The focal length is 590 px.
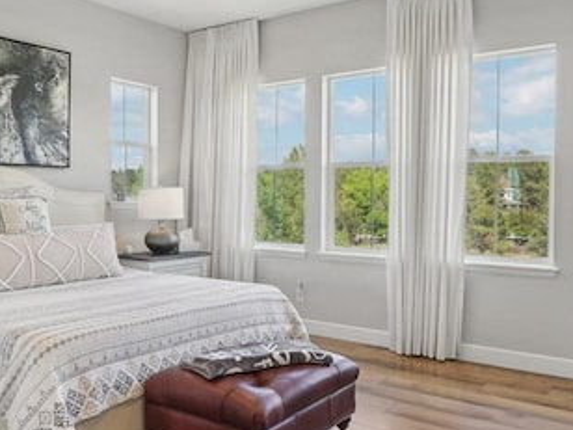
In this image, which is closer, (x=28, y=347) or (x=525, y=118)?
(x=28, y=347)

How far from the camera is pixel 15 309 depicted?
2.87 m

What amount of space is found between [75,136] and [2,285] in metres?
1.86

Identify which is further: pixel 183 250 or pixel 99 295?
pixel 183 250

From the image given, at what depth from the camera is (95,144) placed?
16.6 feet

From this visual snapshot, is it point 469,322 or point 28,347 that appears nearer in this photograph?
point 28,347

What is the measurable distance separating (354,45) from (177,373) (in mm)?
3385

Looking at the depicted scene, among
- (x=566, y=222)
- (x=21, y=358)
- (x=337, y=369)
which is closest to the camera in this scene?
(x=21, y=358)

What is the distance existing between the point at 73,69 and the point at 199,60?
4.57 feet

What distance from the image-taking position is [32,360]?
2.37 metres

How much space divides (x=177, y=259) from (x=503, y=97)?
2.89 meters

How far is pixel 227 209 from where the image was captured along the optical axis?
5691 millimetres

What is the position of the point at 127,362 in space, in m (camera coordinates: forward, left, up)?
(2.64, 0.72, -0.65)

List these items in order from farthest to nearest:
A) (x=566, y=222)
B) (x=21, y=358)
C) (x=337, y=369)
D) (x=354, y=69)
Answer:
(x=354, y=69), (x=566, y=222), (x=337, y=369), (x=21, y=358)

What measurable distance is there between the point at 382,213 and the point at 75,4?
3.13m

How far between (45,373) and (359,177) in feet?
11.1

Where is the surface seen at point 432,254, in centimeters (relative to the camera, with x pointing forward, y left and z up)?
(453, -110, -29)

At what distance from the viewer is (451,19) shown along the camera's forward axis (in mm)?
4418

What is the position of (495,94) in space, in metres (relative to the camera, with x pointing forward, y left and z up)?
(4.49, -1.57, 0.91)

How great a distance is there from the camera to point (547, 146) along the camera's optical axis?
428cm

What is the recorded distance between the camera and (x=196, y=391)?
2.55 metres

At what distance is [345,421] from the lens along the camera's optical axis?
3.00 metres

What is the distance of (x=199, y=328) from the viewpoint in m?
3.01
